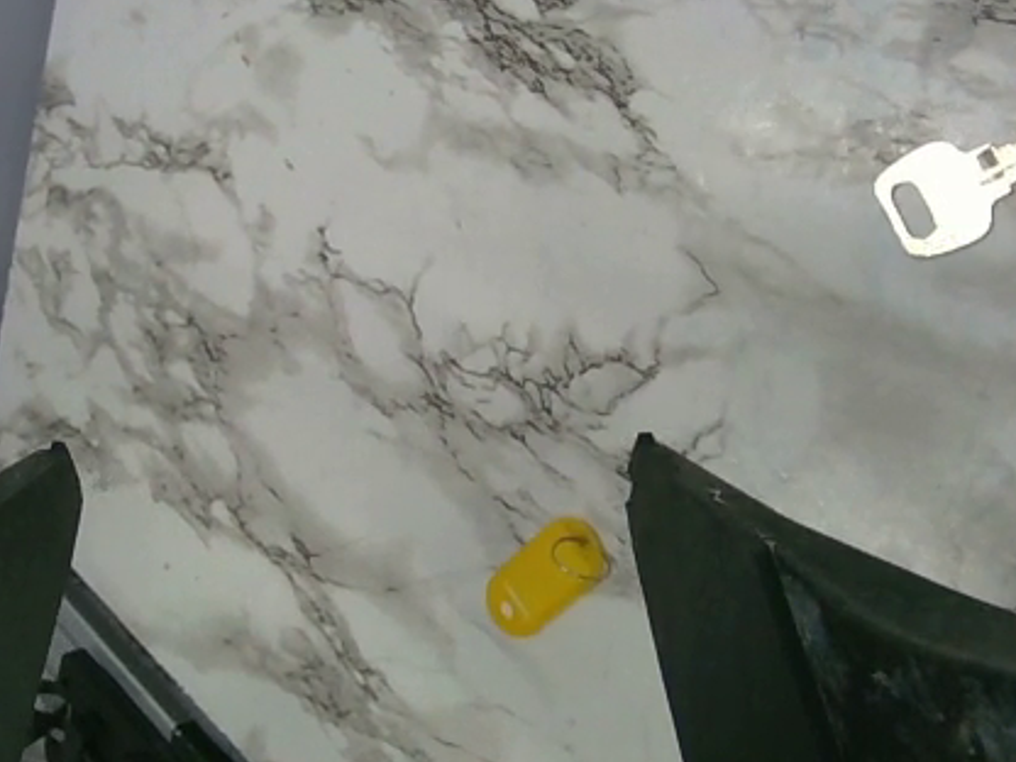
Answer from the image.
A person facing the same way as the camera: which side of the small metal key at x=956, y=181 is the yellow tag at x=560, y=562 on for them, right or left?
left
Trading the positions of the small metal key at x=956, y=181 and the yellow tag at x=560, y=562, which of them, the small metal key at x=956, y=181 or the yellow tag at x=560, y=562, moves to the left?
the small metal key
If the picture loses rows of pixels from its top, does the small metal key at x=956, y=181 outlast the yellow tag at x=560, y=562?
no
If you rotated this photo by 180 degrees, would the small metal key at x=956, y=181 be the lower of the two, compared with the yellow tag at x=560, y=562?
yes
